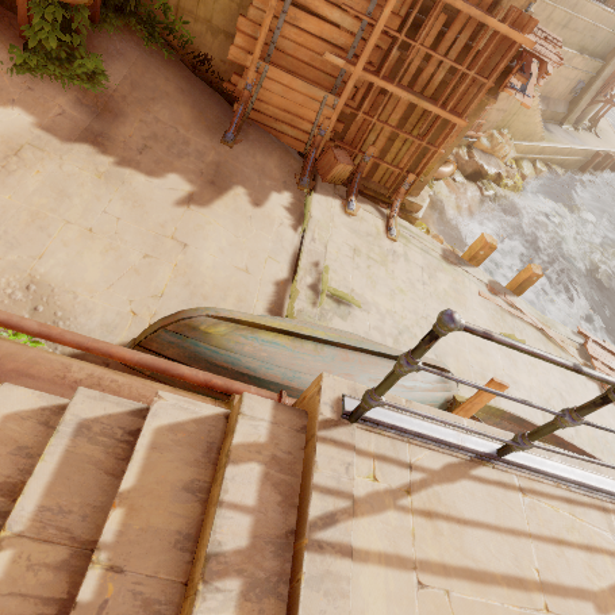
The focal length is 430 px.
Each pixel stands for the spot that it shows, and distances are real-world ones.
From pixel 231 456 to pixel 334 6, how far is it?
8.68m

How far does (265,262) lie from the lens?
7.77 m

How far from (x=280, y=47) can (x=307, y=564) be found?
9.29 metres

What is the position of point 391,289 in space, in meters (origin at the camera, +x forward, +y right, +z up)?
(9.35, 1.81, 0.41)

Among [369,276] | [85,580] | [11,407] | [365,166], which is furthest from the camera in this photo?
[365,166]

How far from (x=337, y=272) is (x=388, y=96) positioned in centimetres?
402

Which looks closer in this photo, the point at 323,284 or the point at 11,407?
the point at 11,407

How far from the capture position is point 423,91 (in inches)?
359

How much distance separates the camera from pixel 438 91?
9.09m

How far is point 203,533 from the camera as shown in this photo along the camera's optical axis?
7.64 feet

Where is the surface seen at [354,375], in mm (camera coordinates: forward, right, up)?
(5976, 643, -892)

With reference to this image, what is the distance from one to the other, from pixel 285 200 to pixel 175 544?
24.6 ft

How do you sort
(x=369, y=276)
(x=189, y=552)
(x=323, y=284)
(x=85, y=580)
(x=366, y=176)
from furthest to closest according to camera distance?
1. (x=366, y=176)
2. (x=369, y=276)
3. (x=323, y=284)
4. (x=189, y=552)
5. (x=85, y=580)

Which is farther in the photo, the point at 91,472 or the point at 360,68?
the point at 360,68

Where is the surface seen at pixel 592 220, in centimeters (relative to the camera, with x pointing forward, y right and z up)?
(2409, 1617, 497)

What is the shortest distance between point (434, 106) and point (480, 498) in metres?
8.51

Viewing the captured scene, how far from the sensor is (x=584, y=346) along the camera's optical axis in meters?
13.5

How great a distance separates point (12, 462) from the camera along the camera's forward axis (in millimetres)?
2677

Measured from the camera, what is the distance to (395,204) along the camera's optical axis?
35.2 feet

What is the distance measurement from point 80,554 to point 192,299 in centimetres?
449

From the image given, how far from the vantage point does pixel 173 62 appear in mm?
8837

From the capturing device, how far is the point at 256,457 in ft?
8.04
